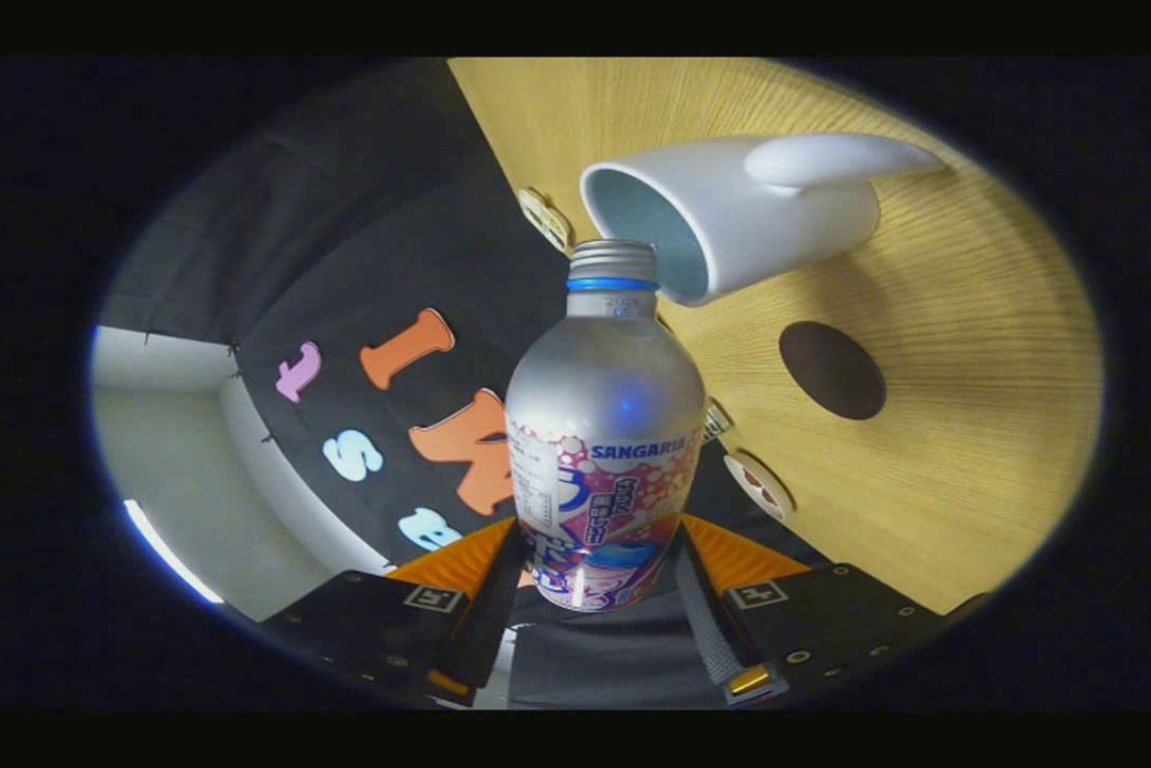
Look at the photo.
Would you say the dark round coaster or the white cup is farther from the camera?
I think the dark round coaster.
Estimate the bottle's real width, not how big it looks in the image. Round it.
Around 0.06 m, I'd say.
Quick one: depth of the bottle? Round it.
It's about 0.09 m away.
